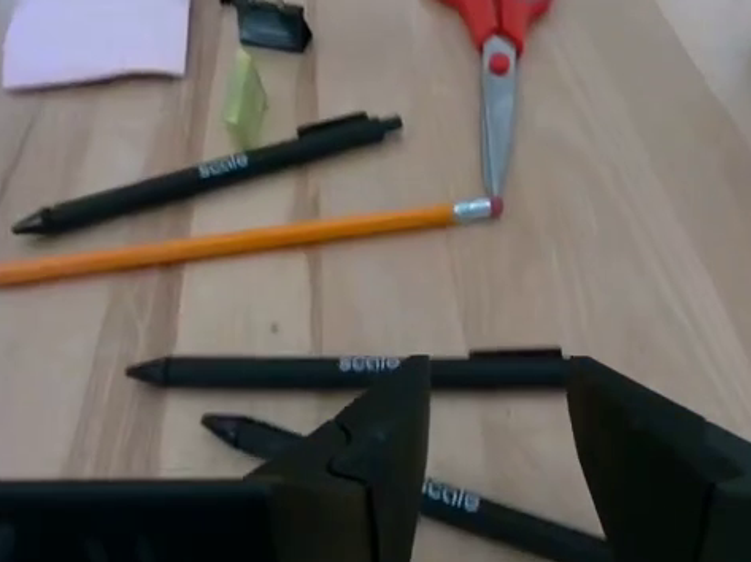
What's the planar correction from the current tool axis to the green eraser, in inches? 3.6 inches to the left and 2.2 inches up
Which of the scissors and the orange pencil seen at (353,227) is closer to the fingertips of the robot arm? the orange pencil
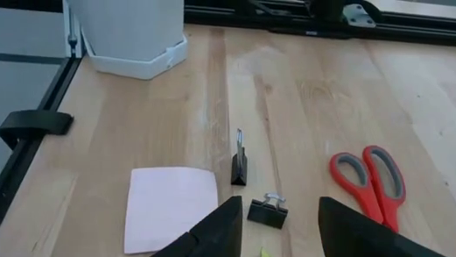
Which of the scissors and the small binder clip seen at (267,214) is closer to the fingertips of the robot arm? the small binder clip
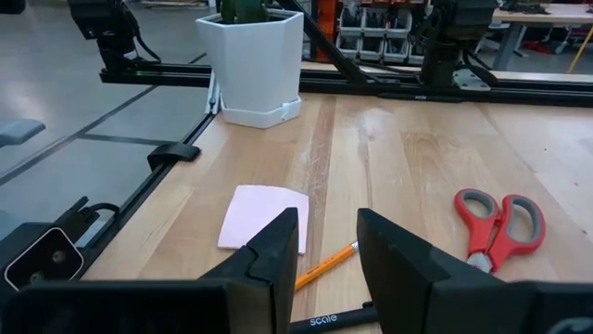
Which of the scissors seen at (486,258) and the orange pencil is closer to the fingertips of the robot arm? the orange pencil
